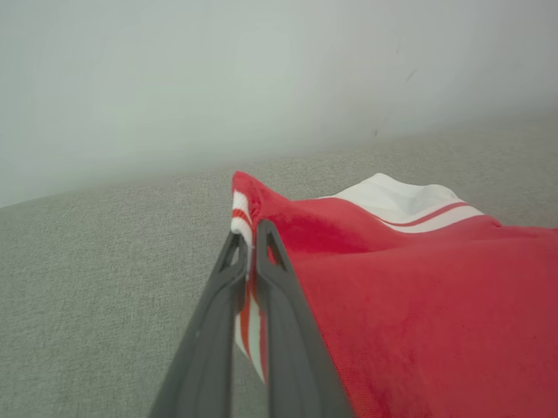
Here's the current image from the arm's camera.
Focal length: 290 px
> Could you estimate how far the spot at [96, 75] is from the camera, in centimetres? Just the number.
31.6
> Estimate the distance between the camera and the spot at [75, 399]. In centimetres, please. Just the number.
13.7
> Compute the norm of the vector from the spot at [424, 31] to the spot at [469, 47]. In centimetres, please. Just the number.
8.1
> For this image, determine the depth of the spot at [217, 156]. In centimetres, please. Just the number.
43.0
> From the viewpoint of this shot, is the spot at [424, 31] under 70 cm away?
yes
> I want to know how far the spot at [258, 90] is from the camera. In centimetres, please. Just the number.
38.1
